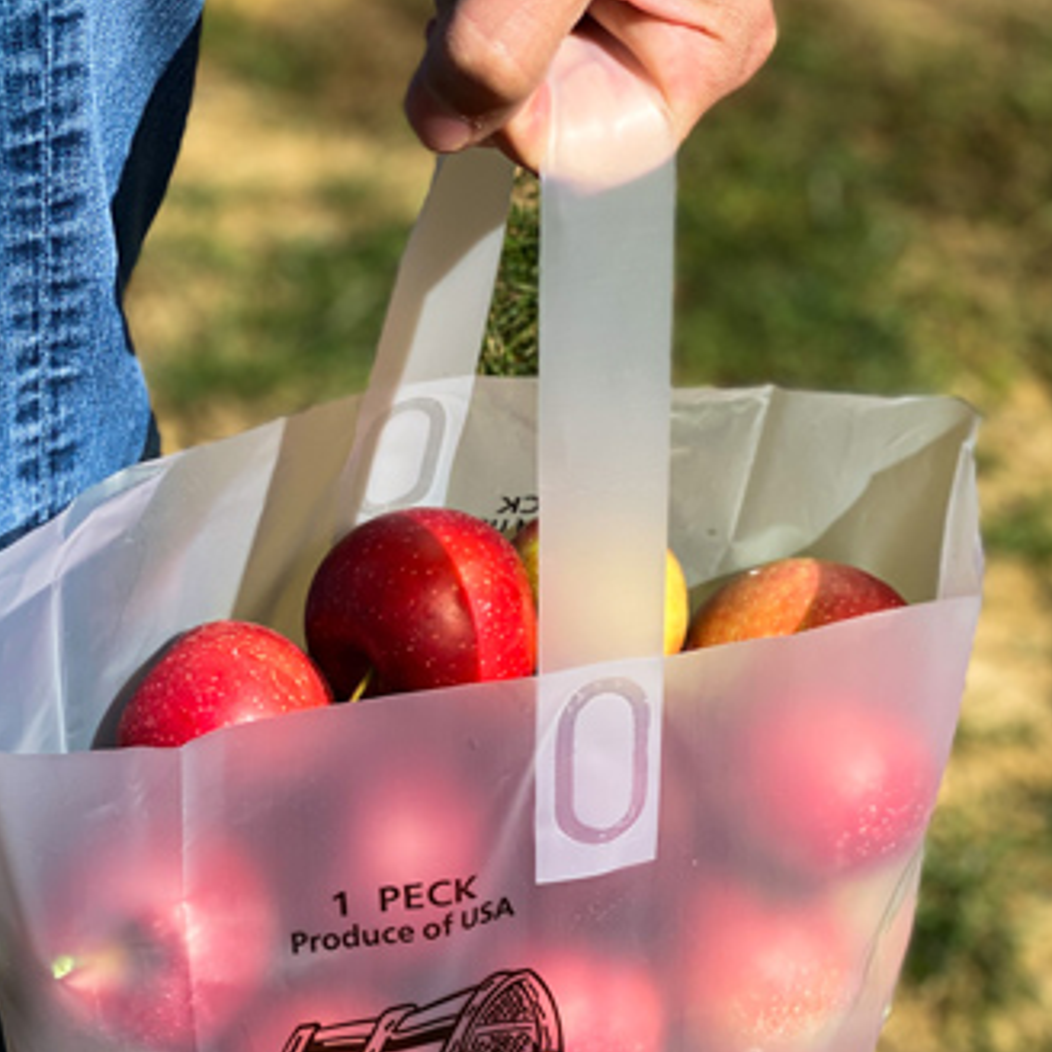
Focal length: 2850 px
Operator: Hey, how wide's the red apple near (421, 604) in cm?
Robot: 7.4 cm
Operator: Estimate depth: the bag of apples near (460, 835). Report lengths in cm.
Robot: 85.8 cm
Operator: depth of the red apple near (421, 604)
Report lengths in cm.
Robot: 91.9 cm
